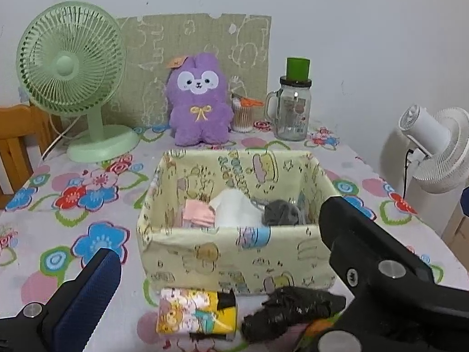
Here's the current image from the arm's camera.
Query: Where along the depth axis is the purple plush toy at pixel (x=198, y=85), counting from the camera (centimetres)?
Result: roughly 57.2 centimetres
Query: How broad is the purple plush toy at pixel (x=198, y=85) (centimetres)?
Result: roughly 12.1 centimetres
